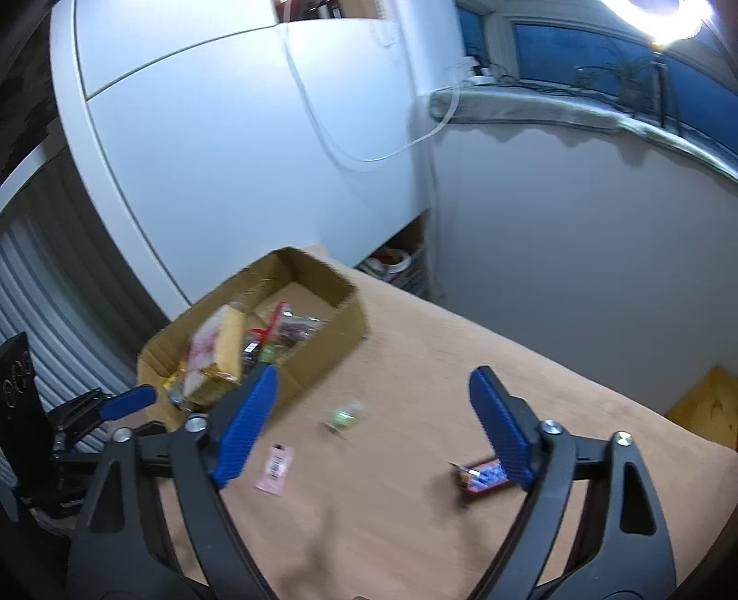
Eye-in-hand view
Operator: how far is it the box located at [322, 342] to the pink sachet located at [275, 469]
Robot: I'd say 13.0 cm.
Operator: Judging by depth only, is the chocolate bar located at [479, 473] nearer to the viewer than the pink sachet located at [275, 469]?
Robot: yes
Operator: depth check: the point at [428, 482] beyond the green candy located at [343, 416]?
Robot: no
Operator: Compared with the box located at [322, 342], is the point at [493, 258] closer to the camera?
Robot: no
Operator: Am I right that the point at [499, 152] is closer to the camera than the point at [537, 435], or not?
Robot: no
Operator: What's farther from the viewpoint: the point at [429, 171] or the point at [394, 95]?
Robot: Probably the point at [429, 171].
